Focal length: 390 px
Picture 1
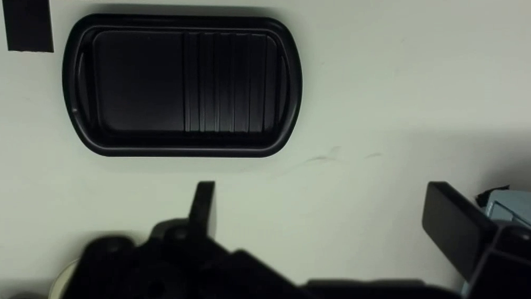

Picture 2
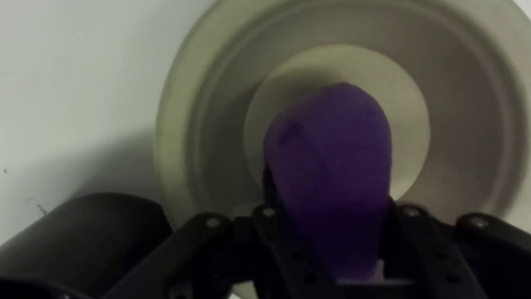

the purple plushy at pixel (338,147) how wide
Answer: Looks like 1.6 in.
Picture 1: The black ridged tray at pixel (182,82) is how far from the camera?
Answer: I'd estimate 17.3 in.
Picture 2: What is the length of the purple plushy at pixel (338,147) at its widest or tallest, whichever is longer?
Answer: It comes to about 2.2 in.
